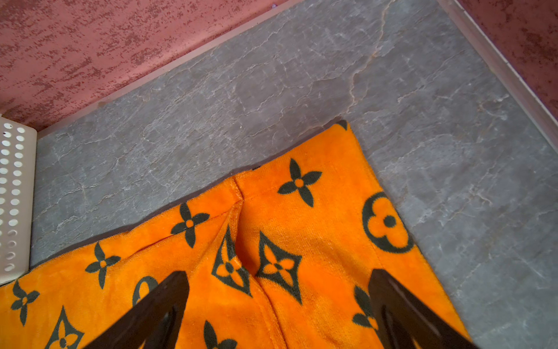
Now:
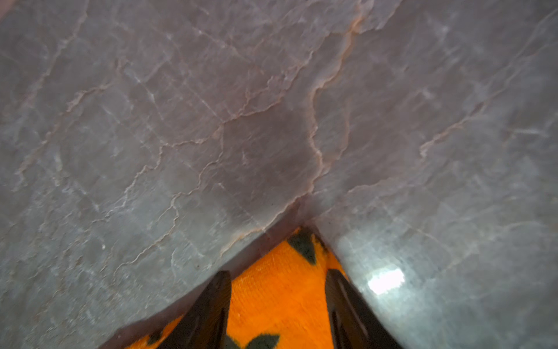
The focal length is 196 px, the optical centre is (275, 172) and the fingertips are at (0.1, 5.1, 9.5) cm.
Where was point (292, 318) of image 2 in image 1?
[330, 163]
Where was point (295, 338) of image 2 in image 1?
[331, 175]
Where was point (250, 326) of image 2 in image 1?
[308, 163]
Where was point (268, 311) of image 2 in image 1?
[319, 158]
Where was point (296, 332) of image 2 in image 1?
[331, 171]
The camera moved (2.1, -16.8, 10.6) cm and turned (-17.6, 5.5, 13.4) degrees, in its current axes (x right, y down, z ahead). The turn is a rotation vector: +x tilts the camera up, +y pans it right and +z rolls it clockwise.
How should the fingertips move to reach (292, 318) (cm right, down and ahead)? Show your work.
In image 1: (330, 163)
Lens distortion: small
With the camera's turn undone = (330, 163) rotated by (17.6, -5.5, -13.4) degrees = (302, 90)
Shift in y = 90 - 318 = -228 px
Pixels from centre = 90 - 172 = -82 px
Depth = (focal length * move down - pixels from centre * move ahead) / shift = (196 * (-16.8) - (-82) * 10.6) / (-228) = (-3292.8 - (-869.2)) / (-228) = -2423.6 / (-228) = 10.6 cm
Right of the camera: about 0.9 cm
Down from the camera: about 7.4 cm
From the fingertips = (right, down, depth) - fingertips = (0.9, 7.4, 10.6) - (0.1, 5.1, 9.5) = (0.8, 2.3, 1.1) cm
Would the fingertips close on that exact spot? no
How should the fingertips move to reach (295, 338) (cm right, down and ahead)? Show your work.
In image 1: (331, 175)
Lens distortion: small
With the camera's turn undone = (331, 175) rotated by (17.6, -5.5, -13.4) degrees = (306, 103)
Shift in y = 103 - 338 = -235 px
Pixels from centre = 103 - 172 = -69 px
Depth = (focal length * move down - pixels from centre * move ahead) / shift = (196 * (-16.8) - (-69) * 10.6) / (-235) = (-3292.8 - (-731.4)) / (-235) = -2561.4 / (-235) = 10.9 cm
Right of the camera: about 1.1 cm
Down from the camera: about 8.7 cm
From the fingertips = (right, down, depth) - fingertips = (1.1, 8.7, 10.9) - (0.1, 5.1, 9.5) = (1.0, 3.6, 1.4) cm
Would the fingertips close on that exact spot? no
